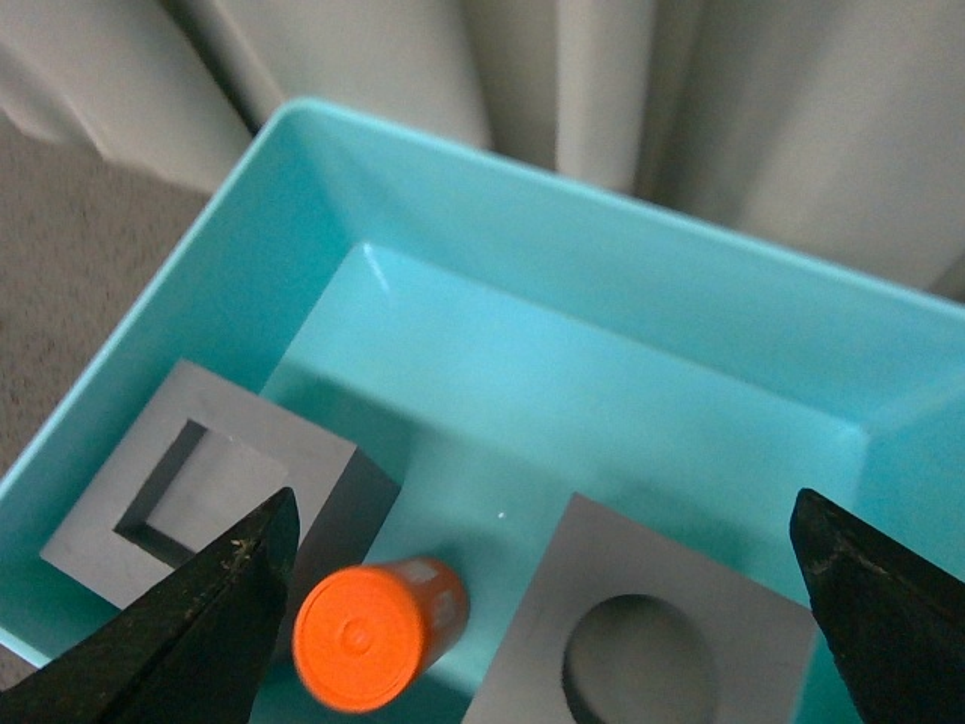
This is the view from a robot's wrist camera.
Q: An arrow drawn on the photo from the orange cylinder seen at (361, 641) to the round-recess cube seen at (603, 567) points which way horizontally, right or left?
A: right
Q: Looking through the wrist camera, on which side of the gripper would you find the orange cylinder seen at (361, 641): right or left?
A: left
